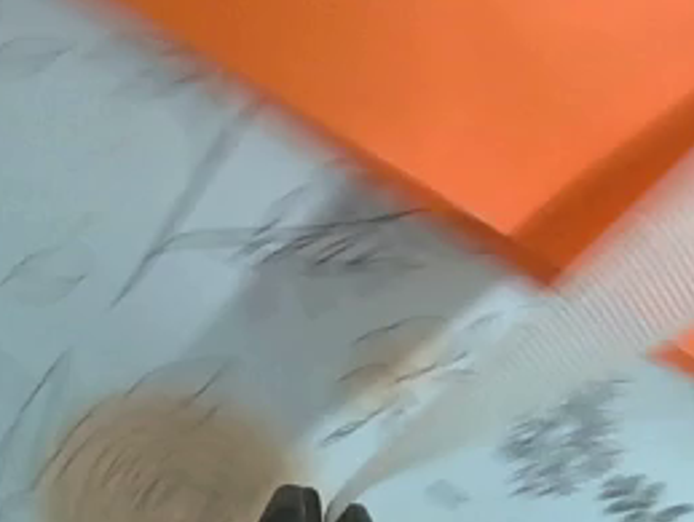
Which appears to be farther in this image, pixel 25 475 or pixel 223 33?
pixel 25 475

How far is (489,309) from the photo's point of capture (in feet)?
0.499

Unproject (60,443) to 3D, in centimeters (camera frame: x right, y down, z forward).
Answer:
(-4.5, 2.9, 16.1)

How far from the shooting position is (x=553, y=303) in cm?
15.1

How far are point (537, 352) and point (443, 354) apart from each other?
14 mm

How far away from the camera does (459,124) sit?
143 mm

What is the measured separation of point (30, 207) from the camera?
149 mm

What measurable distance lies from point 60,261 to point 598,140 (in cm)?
7.7

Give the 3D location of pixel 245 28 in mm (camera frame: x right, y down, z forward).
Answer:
(-13, -30, 140)

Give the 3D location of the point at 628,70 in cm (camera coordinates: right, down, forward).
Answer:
(3.6, -2.4, 14.0)

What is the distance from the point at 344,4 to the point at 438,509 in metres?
0.077

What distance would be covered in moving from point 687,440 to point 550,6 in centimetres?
6.8

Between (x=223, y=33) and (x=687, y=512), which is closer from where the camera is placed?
(x=223, y=33)

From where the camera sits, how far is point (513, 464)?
0.160 meters

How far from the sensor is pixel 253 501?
16.4 cm

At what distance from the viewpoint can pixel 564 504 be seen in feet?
0.533

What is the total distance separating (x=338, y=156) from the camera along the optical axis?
14.5 centimetres

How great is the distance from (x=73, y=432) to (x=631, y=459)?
86 mm

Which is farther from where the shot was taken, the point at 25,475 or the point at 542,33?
the point at 25,475

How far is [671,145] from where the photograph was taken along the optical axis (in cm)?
14.3

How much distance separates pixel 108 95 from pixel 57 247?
0.077ft
